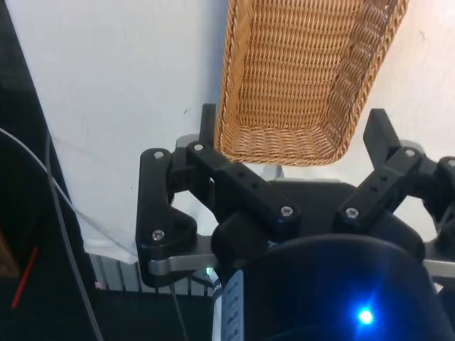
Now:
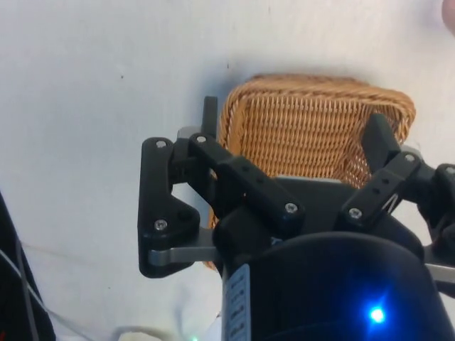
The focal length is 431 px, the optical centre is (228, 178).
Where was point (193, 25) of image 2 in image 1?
out of view
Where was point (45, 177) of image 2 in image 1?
[72, 67]
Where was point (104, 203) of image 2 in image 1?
[125, 96]
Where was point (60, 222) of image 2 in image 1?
[85, 116]
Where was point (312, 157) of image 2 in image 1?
[319, 44]
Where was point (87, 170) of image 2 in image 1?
[109, 59]
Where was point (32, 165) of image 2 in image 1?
[60, 53]
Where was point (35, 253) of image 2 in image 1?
[64, 149]
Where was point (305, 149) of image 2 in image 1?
[312, 35]
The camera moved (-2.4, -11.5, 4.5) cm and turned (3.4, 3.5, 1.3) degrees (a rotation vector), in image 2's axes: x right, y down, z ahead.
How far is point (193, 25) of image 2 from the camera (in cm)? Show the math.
Match in image 1: out of view, so can't triangulate
Depth ~ 42.8 cm
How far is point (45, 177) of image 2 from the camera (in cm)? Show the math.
Match in image 1: (72, 67)
Lens distortion: small
With the camera's turn undone = (72, 67) rotated by (-3.4, -3.5, -1.3) degrees = (42, 95)
Shift in y = 95 - 177 = -82 px
Pixels from centre = 95 - 178 = -83 px
Depth = (focal length * move down - pixels from centre * move ahead) / shift = (431 * (-11.5) - (-83) * 4.5) / (-82) = (-4956.5 - (-373.5)) / (-82) = -4583 / (-82) = 55.9 cm
